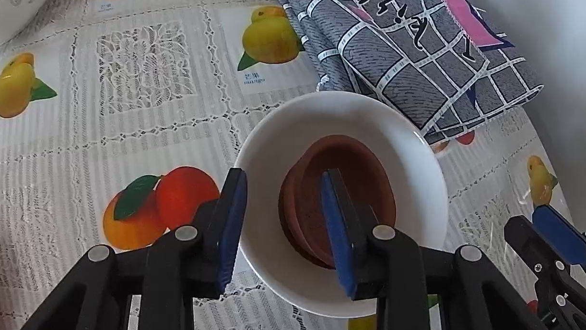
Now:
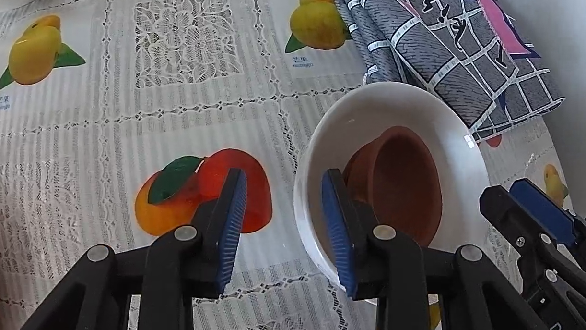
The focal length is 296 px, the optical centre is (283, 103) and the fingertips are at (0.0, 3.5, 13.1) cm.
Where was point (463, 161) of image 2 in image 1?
[416, 164]
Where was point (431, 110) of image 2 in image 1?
[374, 115]
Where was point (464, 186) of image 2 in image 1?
[420, 189]
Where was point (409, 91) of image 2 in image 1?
[347, 98]
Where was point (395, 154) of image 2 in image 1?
[335, 163]
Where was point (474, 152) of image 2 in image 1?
[428, 153]
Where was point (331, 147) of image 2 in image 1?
[270, 161]
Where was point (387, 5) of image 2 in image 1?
[333, 13]
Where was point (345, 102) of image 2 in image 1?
[277, 114]
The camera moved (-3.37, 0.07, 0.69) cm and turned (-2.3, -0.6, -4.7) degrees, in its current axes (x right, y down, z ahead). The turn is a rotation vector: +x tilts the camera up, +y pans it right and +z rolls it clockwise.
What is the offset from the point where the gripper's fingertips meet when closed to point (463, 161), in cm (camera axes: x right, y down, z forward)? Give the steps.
Match in image 1: (416, 164)
Lens distortion: too large to triangulate
Estimated depth ≈ 15.8 cm
Right of the camera ≈ 11.3 cm
Down from the camera ≈ 3.7 cm
Offset = (right, down, depth) − fingertips = (11.3, 3.7, 15.8) − (0.0, 3.5, 13.1) = (11.3, 0.2, 2.7) cm
Would the fingertips close on that exact spot? no
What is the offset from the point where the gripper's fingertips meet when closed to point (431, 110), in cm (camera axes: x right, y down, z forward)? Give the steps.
Match in image 1: (374, 115)
Lens distortion: too large to triangulate
Estimated depth ≈ 16.5 cm
Right of the camera ≈ 9.1 cm
Down from the camera ≈ 0.5 cm
Offset = (right, down, depth) − fingertips = (9.1, 0.5, 16.5) − (0.0, 3.5, 13.1) = (9.1, -3.0, 3.4) cm
Would the fingertips close on that exact spot? no
